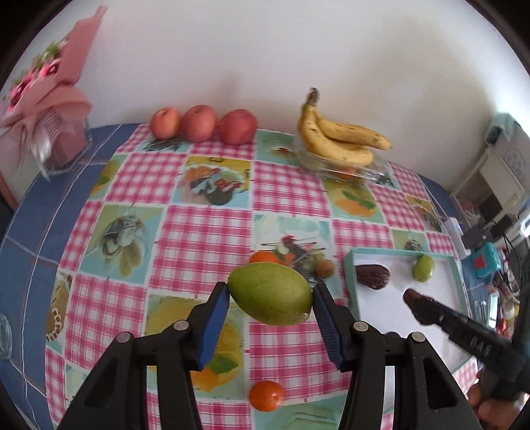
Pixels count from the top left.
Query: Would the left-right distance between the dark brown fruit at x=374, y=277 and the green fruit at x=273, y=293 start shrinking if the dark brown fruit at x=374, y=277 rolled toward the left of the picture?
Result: yes
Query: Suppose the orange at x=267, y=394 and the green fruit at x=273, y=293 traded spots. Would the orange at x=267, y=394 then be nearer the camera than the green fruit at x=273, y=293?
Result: yes
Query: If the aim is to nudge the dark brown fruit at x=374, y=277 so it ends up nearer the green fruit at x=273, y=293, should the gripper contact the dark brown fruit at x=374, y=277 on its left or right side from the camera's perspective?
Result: right
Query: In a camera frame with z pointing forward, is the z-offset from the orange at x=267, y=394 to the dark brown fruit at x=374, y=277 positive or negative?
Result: positive
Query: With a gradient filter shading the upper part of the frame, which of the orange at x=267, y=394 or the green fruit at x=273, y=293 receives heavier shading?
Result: the green fruit
